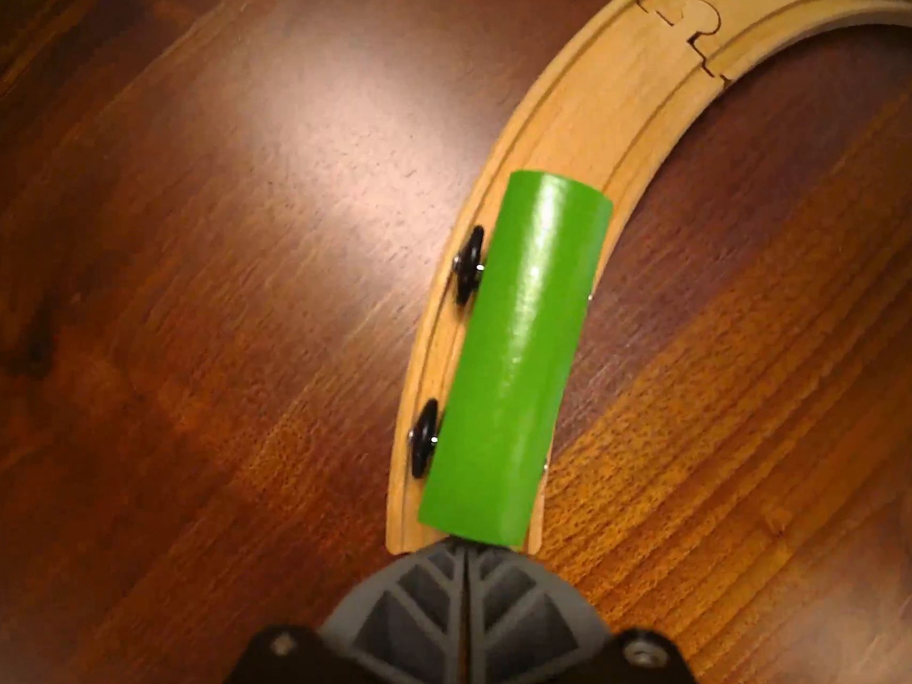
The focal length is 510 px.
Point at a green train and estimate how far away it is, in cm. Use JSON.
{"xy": [512, 354], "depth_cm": 11.4}
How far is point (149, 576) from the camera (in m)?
0.14
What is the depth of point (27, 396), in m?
0.13
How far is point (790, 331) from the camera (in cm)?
14.8
